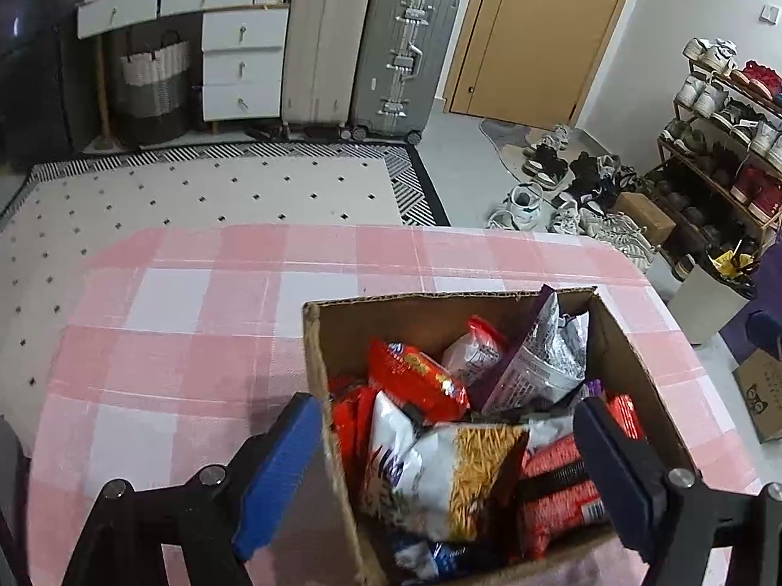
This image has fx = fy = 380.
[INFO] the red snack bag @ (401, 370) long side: 66 mm
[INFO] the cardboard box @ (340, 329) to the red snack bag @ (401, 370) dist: 43 mm
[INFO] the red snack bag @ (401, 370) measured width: 33 mm
